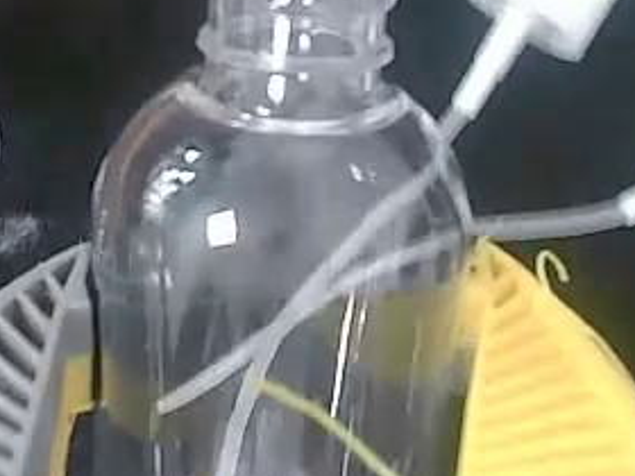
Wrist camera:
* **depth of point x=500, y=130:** 19.0 cm
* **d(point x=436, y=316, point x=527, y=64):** 8.8 cm
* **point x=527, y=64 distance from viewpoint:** 18.6 cm
